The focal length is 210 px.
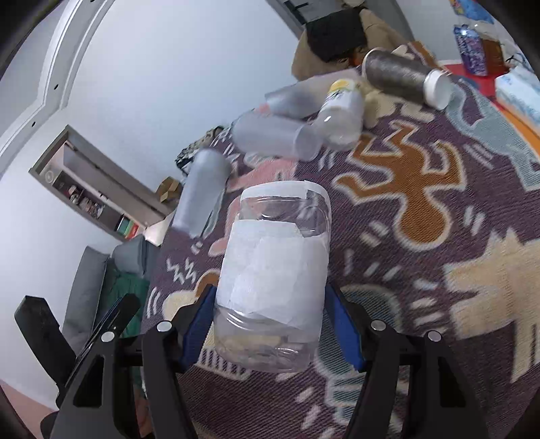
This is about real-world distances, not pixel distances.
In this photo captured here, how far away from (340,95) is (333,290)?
263 mm

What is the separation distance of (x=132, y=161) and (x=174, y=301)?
2.782 m

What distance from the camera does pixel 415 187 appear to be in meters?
0.171

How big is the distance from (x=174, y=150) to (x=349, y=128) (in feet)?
7.724

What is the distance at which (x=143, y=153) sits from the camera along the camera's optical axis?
6.950 feet

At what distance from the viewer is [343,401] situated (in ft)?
0.385

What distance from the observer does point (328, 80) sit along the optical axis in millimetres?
297

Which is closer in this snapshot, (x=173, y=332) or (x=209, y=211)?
(x=173, y=332)

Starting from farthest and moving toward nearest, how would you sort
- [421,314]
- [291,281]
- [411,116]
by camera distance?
[411,116], [421,314], [291,281]

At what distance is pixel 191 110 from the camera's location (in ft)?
5.388

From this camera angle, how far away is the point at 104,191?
233.8cm

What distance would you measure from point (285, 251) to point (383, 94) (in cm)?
35.7

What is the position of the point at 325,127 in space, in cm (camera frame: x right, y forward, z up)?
(7.3, 24.2, 13.8)

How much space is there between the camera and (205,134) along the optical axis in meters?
1.748

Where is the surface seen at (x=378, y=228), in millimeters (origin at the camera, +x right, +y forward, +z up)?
(104, 180, 3)

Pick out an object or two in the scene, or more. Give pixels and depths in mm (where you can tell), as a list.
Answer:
- frosted tumbler [203,196]: 360 mm
- clear cup [275,270]
- patterned table [422,270]: 135 mm

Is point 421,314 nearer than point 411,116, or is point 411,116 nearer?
point 421,314

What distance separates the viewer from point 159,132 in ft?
6.085
